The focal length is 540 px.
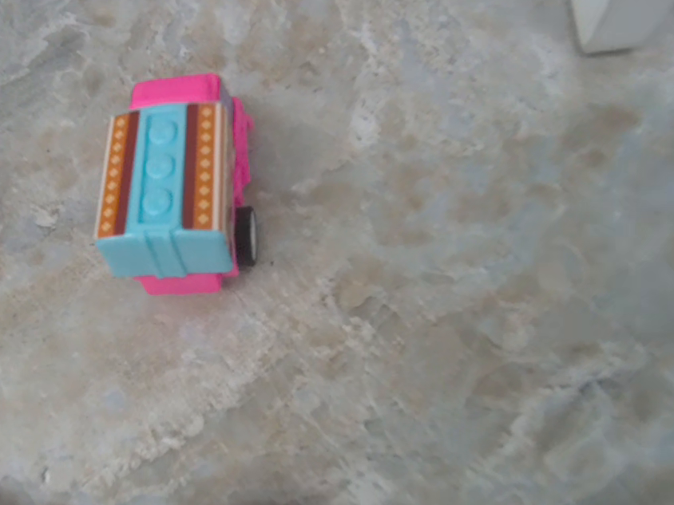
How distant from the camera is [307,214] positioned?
13.4 cm

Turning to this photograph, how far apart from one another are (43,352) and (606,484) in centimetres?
12.0

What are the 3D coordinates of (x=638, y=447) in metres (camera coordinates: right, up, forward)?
(0.053, -0.034, 0.114)

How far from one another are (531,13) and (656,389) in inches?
3.59

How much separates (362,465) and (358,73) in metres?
0.094

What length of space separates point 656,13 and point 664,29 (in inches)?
0.64

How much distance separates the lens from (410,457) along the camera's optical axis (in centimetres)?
11.1

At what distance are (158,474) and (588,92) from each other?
0.422 feet

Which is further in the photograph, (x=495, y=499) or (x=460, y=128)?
(x=460, y=128)

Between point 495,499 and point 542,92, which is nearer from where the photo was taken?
point 495,499

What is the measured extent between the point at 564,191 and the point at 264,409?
0.263 ft

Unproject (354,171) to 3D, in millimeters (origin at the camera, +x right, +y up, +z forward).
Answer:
(3, 18, 139)

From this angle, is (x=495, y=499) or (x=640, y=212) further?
(x=640, y=212)

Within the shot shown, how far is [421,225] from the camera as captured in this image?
133 millimetres

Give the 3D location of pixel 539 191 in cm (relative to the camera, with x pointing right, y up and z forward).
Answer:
(4.2, 1.2, 13.7)

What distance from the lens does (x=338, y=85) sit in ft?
0.493

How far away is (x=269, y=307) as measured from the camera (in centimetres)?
12.3

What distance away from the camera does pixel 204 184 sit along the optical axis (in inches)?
3.89

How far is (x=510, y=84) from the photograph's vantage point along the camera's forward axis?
0.150 m

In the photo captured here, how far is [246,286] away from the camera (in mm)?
125

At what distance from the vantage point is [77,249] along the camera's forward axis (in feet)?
0.422
